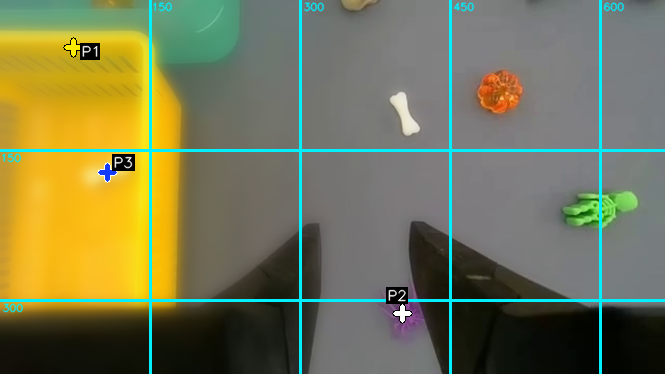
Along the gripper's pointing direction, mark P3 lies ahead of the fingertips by eighty-five millimetres.
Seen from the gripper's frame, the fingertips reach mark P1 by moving one hundred twenty-four millimetres left, sixty-one millimetres up and sixty-three millimetres forward.
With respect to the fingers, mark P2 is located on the right.
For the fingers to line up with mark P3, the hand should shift one hundred thirty-seven millimetres left.
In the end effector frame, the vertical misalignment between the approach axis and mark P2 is seventy-eight millimetres down.
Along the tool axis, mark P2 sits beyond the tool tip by fifty-six millimetres.
